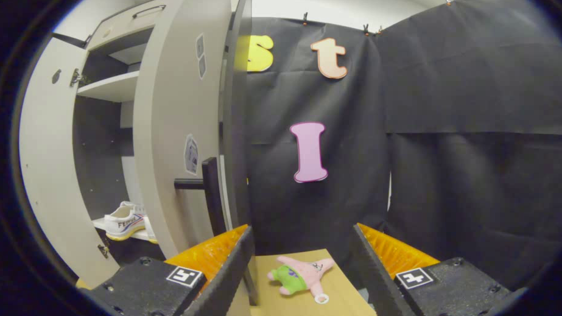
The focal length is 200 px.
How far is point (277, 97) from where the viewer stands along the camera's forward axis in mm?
876

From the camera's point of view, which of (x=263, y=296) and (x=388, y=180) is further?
(x=388, y=180)

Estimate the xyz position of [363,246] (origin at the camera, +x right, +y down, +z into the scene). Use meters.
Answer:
(0.053, 0.068, 0.110)

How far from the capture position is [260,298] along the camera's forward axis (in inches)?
18.80

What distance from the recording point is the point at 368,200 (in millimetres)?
968

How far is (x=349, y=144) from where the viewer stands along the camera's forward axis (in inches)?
36.72

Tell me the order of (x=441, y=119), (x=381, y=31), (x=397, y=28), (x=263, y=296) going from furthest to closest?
(x=381, y=31) > (x=397, y=28) > (x=441, y=119) > (x=263, y=296)

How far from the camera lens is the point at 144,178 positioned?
0.382 feet

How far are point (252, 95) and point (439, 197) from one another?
1009 millimetres

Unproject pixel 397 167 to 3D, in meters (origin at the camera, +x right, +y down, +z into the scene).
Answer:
(0.605, 0.058, 0.885)

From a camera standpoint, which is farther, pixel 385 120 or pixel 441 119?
pixel 385 120

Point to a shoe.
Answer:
(123,222)

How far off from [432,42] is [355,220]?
1.10 metres

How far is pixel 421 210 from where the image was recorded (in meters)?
0.72

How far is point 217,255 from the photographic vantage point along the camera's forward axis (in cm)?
10.2

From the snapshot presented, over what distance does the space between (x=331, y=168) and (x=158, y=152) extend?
87.6 centimetres

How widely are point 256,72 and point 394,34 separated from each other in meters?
0.80

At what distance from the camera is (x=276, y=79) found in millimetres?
865
